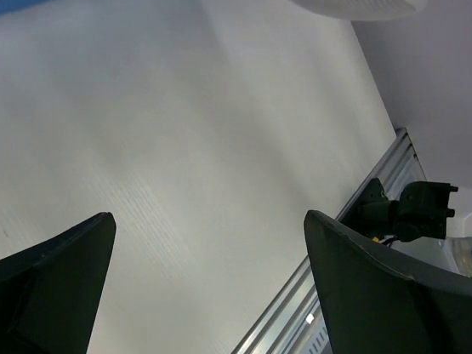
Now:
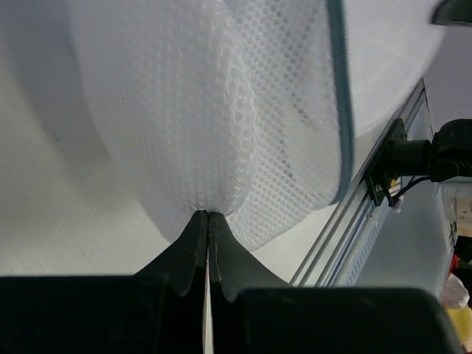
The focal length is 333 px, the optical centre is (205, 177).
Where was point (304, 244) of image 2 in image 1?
[256, 307]
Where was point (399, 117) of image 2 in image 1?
[376, 176]
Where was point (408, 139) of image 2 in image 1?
[389, 196]
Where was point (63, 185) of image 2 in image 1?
hidden
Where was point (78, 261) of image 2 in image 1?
hidden
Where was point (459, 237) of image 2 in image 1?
out of view
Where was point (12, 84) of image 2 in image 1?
out of view
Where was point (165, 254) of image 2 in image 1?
on the gripper
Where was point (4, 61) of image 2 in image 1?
out of view
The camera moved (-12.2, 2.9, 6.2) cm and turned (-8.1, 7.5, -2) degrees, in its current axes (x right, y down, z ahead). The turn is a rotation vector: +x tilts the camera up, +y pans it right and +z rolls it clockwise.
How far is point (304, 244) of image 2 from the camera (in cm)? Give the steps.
Same point in image 1: (256, 307)
Lens distortion: small
Corrected for the turn = (256, 307) rotated by (8.1, -7.5, 2) degrees = (207, 255)
Shift in x = 207 - 304 = -97 px
Pixels from centre = 207 - 205 = 2 px
Depth = (focal length * move right - pixels from centre * move ahead) / shift = (333 * (-12.2) - 2 * 6.2) / (-97) = (-4062.6 - 12.4) / (-97) = -4075 / (-97) = 42.0 cm
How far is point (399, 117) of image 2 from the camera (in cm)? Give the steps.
Same point in image 1: (376, 176)
Lens distortion: small
Corrected for the turn = (376, 176) rotated by (8.1, -7.5, 2) degrees = (326, 135)
Shift in x = 326 - 399 = -73 px
Pixels from centre = 326 - 205 = 121 px
Depth = (focal length * move right - pixels from centre * move ahead) / shift = (333 * (-12.2) - 121 * 6.2) / (-73) = (-4062.6 - 750.2) / (-73) = -4812.8 / (-73) = 65.9 cm
